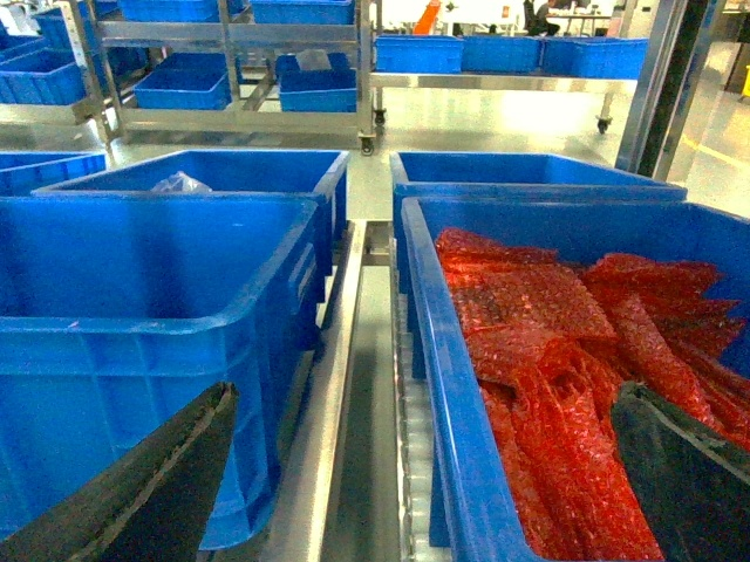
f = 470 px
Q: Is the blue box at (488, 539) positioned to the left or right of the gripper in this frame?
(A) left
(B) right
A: B
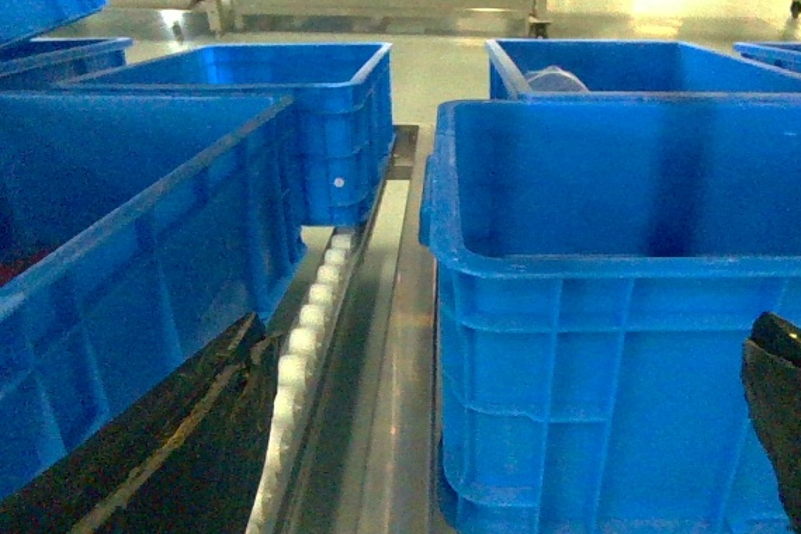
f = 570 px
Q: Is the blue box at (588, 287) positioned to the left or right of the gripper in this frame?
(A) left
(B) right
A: B
